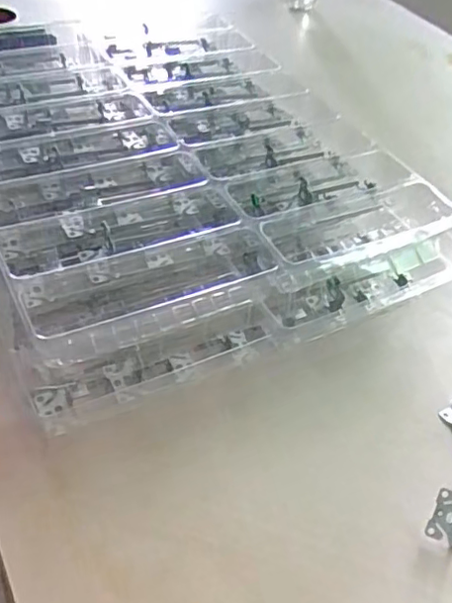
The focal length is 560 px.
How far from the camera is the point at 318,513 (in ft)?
1.188

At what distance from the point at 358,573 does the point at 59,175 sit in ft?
1.166

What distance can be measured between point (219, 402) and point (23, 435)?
13.2 cm

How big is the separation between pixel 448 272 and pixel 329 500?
198 millimetres

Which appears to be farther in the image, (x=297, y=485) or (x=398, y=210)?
(x=398, y=210)

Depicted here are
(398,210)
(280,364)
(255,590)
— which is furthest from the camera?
(398,210)

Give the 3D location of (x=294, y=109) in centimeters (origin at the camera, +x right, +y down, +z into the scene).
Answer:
(6.9, -19.2, 57.5)

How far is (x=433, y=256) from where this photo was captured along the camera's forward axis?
1.398 ft

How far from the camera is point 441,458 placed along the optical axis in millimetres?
399

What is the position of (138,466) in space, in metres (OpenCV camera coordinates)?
(-0.057, 0.109, 0.367)

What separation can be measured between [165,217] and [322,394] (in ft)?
0.611

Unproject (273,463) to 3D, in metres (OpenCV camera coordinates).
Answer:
(0.033, 0.111, 0.379)

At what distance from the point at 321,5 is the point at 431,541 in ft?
2.868

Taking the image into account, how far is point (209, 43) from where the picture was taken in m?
0.651

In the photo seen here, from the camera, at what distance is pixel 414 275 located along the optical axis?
431 mm

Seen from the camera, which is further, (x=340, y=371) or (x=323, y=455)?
(x=340, y=371)

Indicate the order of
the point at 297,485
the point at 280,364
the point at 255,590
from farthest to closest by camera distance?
1. the point at 280,364
2. the point at 297,485
3. the point at 255,590

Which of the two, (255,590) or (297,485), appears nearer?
(255,590)

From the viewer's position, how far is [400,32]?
921 millimetres

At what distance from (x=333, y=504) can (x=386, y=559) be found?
46 millimetres

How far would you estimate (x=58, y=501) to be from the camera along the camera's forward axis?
349mm

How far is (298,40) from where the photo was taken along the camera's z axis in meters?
0.953

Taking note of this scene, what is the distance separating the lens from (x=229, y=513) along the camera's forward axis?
0.357m
